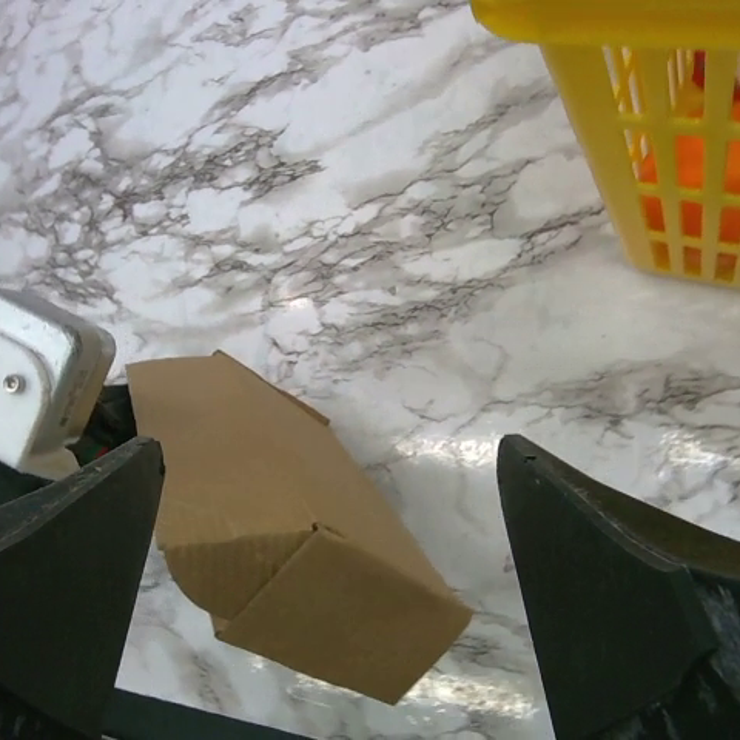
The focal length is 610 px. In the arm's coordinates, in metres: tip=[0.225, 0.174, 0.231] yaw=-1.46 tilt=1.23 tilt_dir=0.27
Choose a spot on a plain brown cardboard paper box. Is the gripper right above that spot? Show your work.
Plain brown cardboard paper box: at (278, 535)
Going straight down, the gripper lands at: (504, 520)
Gap right in the image: about -0.034 m
Gap up in the image: about -0.017 m
Image right, in the arm's axes = (cos(yaw), sin(yaw)) = (cos(-1.46), sin(-1.46)) = (0.111, -0.994)
Image up, in the arm's axes = (-sin(yaw), cos(yaw)) = (0.994, 0.111)
Move = gap right * image right + gap up * image up = -0.034 * (0.111, -0.994) + (-0.017) * (0.994, 0.111) = (-0.021, 0.032) m
Goal = tip + move = (0.225, 0.174) + (-0.021, 0.032) = (0.204, 0.206) m
Distance to move = sqrt((-0.021)^2 + 0.032^2) = 0.038 m
Lined up (within 0.02 m)? 0.038 >= 0.02, so no
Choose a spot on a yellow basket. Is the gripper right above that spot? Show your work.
Yellow basket: at (606, 76)
Going straight down, the gripper lands at: (504, 520)
Gap right in the image: about 0.077 m
Gap up in the image: about 0.106 m
Image right, in the arm's axes = (cos(yaw), sin(yaw)) = (cos(-1.46), sin(-1.46)) = (0.111, -0.994)
Image up, in the arm's axes = (-sin(yaw), cos(yaw)) = (0.994, 0.111)
Move = gap right * image right + gap up * image up = 0.077 * (0.111, -0.994) + 0.106 * (0.994, 0.111) = (0.114, -0.065) m
Goal = tip + move = (0.225, 0.174) + (0.114, -0.065) = (0.339, 0.109) m
Distance to move = sqrt(0.114^2 + (-0.065)^2) = 0.131 m
Lined up (within 0.02 m)? 0.131 >= 0.02, so no
